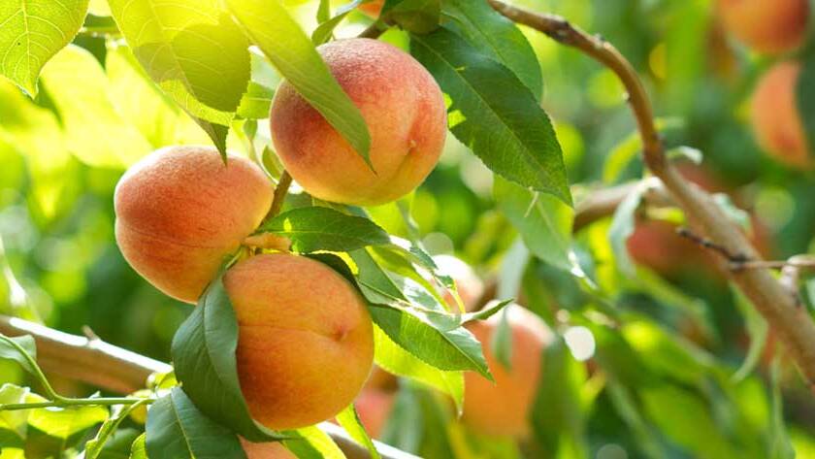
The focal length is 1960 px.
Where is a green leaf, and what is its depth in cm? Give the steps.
Position in the image: (494, 114)
Opposite edges: (428, 34), (570, 203)
Size in pixels = sqrt((570 - 428)**2 + (203 - 34)**2) = 221 px
Real size ~ 9.8 cm
Depth = focal length * real size / size in pixels = 1960 * 9.8 / 221 = 86.9 cm
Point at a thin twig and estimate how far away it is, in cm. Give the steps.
Position in the image: (713, 246)
Opposite edges: (676, 228), (749, 262)
Size in pixels = sqrt((749 - 676)**2 + (262 - 228)**2) = 81 px
Real size ~ 4.5 cm
Depth = focal length * real size / size in pixels = 1960 * 4.5 / 81 = 108.9 cm
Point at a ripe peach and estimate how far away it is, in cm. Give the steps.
Position in the image: (384, 114)
Opposite edges: (289, 171), (435, 81)
Size in pixels = sqrt((435 - 289)**2 + (171 - 81)**2) = 172 px
Real size ~ 7.2 cm
Depth = focal length * real size / size in pixels = 1960 * 7.2 / 172 = 82.0 cm
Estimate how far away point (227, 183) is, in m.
0.848
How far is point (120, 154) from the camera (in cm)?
109.7
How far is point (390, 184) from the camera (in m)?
0.829
